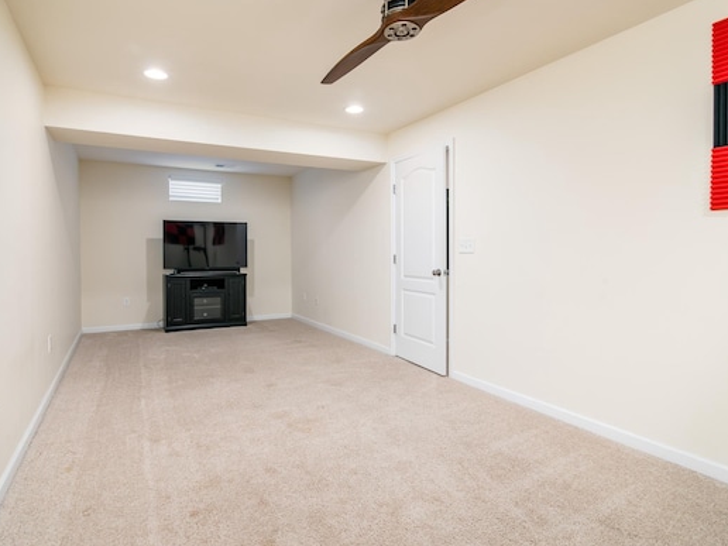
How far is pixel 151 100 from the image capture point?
3.32 m

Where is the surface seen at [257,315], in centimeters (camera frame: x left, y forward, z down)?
(181, 676, 70)

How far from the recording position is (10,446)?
1.95 m

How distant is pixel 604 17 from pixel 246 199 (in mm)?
5363

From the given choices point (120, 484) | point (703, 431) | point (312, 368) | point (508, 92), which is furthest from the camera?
point (312, 368)

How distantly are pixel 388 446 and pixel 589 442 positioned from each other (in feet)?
3.98

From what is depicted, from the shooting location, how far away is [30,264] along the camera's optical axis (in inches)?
94.6

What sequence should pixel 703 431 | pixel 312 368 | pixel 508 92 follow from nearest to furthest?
pixel 703 431 < pixel 508 92 < pixel 312 368

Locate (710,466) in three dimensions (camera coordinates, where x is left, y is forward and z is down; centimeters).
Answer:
(-175, 227, 98)

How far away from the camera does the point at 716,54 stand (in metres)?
2.16

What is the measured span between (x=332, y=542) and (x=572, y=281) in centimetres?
217

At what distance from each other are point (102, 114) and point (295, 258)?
156 inches

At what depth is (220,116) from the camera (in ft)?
12.0

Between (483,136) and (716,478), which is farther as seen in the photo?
(483,136)

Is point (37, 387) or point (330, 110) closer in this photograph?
point (37, 387)

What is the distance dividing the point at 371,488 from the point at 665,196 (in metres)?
2.21

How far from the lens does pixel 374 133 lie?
4470mm

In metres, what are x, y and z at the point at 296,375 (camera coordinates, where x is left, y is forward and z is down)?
(0.63, 3.76, 0.95)

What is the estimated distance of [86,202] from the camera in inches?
213

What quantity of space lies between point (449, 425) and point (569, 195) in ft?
5.66

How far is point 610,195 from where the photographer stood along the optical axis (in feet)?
8.59

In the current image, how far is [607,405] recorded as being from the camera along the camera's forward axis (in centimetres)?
269

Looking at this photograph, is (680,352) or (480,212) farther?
(480,212)
